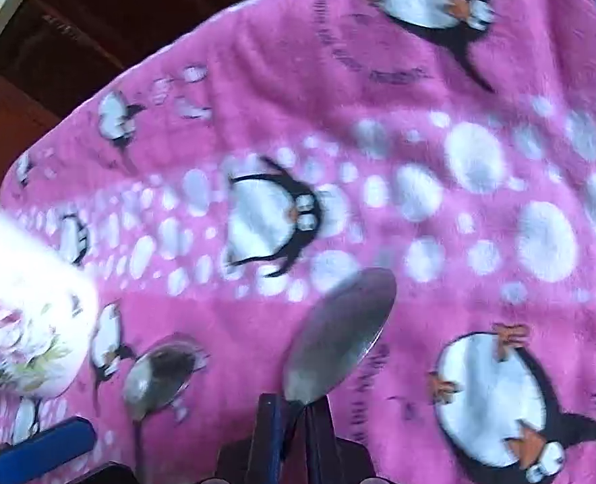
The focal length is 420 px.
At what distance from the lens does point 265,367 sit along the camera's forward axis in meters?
0.141

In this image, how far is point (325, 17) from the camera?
147 mm

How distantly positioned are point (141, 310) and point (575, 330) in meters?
0.186

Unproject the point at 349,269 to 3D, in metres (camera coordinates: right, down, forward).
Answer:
(0.017, 0.009, 0.141)

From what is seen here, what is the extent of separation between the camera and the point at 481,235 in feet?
0.387

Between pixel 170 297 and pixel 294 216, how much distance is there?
73 millimetres

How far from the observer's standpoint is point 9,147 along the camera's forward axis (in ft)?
3.399

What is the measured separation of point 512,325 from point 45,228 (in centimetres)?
35.1

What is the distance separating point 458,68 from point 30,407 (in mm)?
313

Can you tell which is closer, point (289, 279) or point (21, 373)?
point (289, 279)

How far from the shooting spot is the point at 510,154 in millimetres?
119

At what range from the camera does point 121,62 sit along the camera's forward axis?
3.173ft

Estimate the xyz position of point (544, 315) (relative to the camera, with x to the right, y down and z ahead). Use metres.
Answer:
(0.067, 0.018, 0.098)

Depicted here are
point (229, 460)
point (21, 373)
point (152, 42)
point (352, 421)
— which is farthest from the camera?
point (152, 42)

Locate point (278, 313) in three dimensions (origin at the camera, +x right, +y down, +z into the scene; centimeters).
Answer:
(-0.7, 2.6, 14.9)

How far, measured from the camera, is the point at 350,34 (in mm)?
143

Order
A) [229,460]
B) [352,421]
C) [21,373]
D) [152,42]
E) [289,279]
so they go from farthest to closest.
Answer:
1. [152,42]
2. [21,373]
3. [289,279]
4. [352,421]
5. [229,460]

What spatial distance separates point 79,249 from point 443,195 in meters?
0.252

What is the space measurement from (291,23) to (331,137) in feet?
0.172

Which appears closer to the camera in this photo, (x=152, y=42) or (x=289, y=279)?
(x=289, y=279)

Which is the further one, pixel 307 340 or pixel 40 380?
pixel 40 380

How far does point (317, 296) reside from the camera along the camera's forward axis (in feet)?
0.472

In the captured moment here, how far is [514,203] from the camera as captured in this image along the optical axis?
0.115 meters
